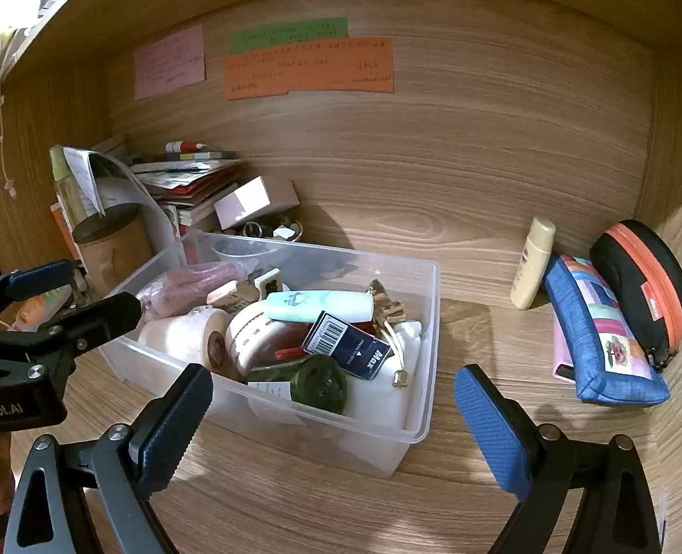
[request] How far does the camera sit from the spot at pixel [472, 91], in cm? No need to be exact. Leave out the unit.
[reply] 25
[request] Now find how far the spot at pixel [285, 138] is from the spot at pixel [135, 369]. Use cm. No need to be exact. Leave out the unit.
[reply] 29
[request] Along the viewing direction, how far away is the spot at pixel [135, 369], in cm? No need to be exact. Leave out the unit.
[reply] 19
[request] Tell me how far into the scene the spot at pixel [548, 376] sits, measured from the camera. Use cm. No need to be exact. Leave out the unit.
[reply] 22
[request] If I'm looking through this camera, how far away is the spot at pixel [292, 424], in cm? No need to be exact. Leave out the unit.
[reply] 15
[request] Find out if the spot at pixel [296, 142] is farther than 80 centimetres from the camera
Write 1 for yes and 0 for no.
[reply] 0
